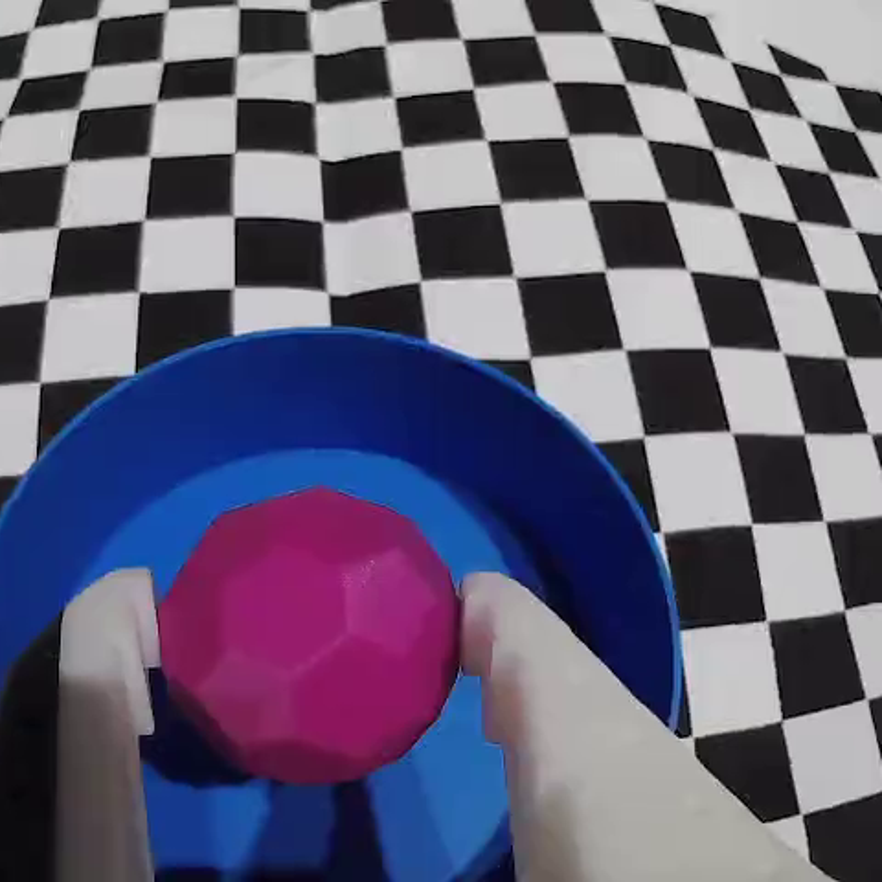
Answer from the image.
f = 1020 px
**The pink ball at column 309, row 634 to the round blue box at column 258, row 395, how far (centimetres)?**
Straight-line distance, the pink ball at column 309, row 634 to the round blue box at column 258, row 395: 6.3 centimetres.

